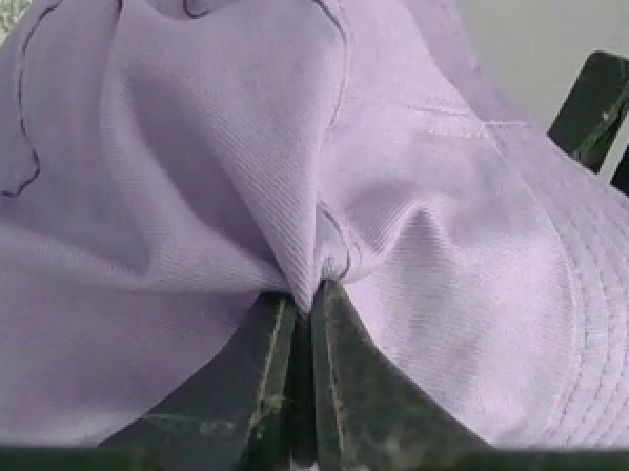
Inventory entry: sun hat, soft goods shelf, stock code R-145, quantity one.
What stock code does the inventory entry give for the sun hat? R-145
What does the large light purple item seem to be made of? Woven cotton fabric
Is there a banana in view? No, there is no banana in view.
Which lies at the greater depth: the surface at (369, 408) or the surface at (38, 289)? The surface at (38, 289)
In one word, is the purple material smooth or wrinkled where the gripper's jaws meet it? Wrinkled
